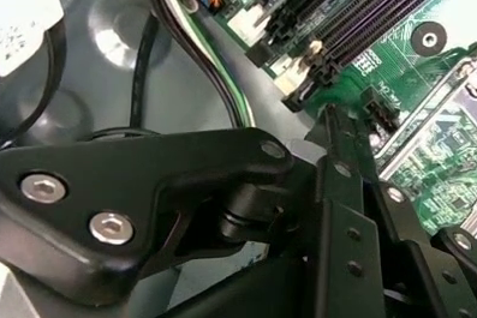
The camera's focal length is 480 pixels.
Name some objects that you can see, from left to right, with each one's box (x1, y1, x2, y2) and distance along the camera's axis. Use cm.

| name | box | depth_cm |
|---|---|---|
| black cable | [79, 127, 160, 142] | 19.5 |
| black cable | [130, 14, 160, 128] | 16.9 |

